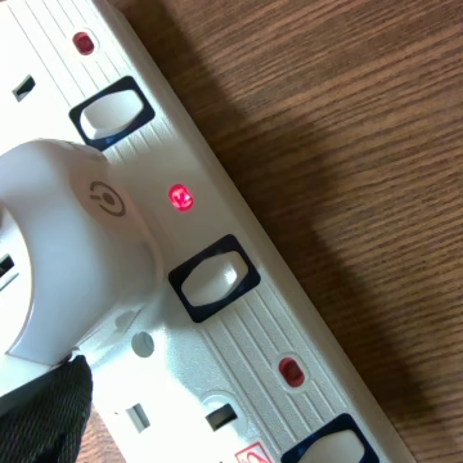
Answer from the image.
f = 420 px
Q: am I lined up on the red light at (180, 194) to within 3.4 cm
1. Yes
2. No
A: 2
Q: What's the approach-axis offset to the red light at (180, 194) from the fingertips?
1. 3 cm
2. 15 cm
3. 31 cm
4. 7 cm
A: 1
